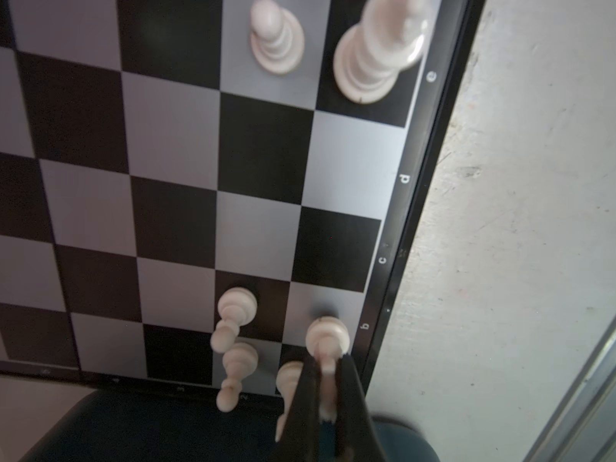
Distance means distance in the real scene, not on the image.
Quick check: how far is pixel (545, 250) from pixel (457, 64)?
~96 mm
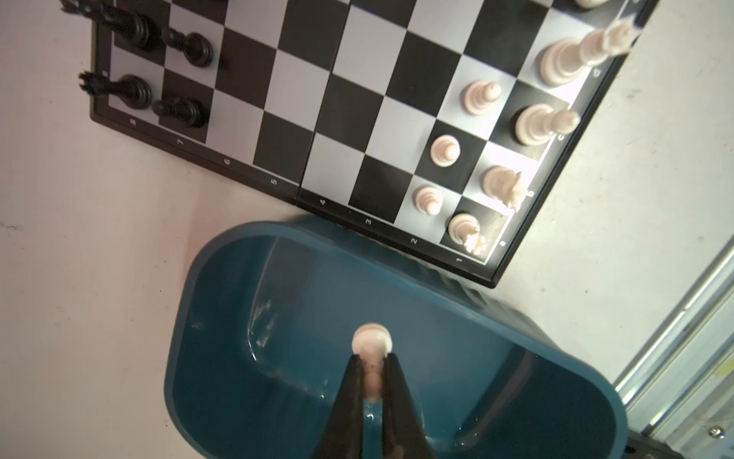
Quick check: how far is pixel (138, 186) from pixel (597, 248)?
~330 mm
